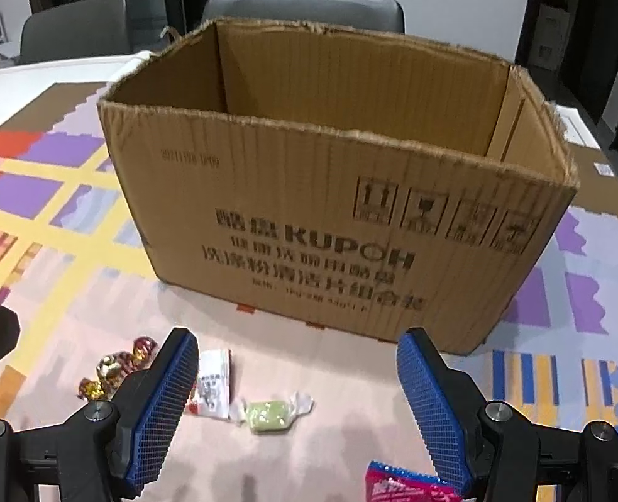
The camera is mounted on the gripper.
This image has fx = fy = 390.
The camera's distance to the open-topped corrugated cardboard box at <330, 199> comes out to 6.6 inches.
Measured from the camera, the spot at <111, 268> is 11.2 inches away.
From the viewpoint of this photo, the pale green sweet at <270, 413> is 8.2 inches away.
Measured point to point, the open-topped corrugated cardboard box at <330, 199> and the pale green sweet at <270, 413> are 5.0 inches apart.
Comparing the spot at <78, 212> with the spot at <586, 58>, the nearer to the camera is the spot at <78, 212>.
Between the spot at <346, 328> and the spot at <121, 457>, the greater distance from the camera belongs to the spot at <346, 328>.
